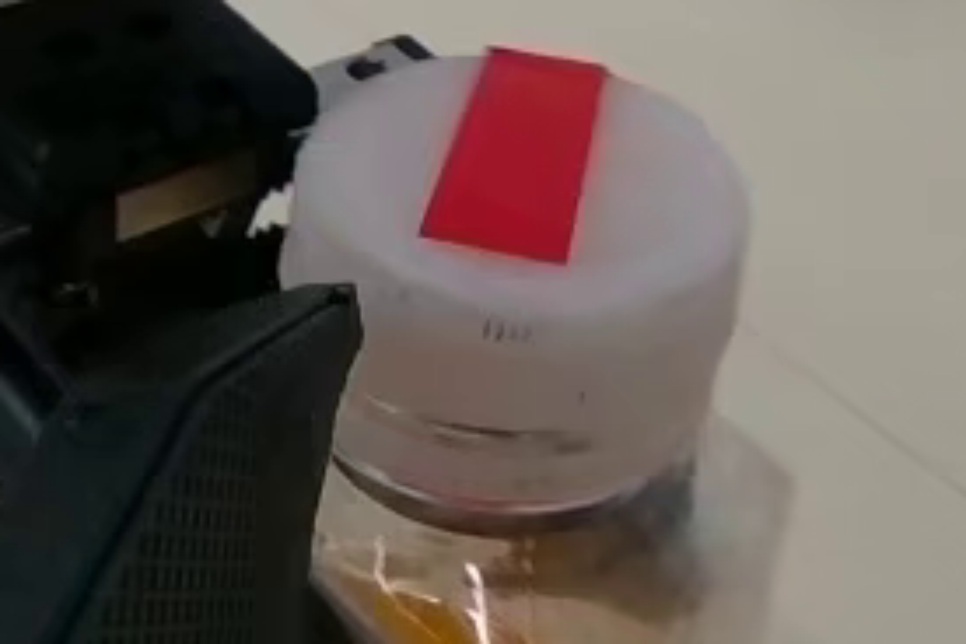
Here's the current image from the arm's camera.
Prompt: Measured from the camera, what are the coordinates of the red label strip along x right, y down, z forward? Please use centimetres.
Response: (-1.5, -0.2, 12.4)

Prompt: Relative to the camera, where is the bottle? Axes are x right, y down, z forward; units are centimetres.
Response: (-1.3, 3.2, 12.8)

